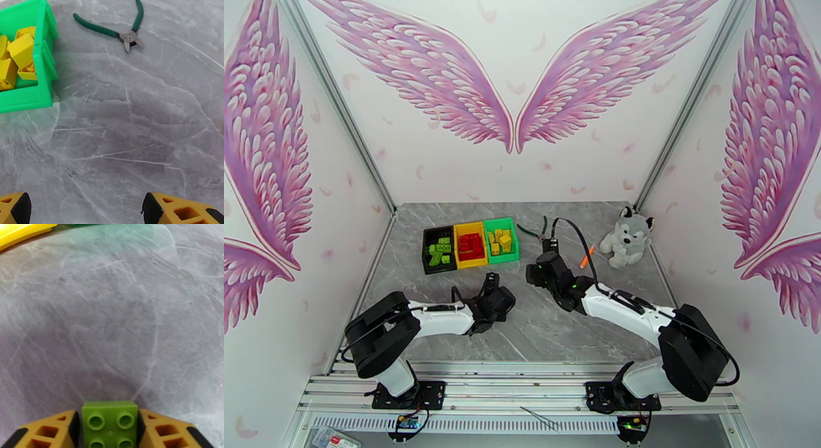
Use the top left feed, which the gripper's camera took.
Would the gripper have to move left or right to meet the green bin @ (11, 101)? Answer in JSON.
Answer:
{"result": "left"}
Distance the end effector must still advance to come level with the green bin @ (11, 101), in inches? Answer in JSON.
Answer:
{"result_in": 5.7}
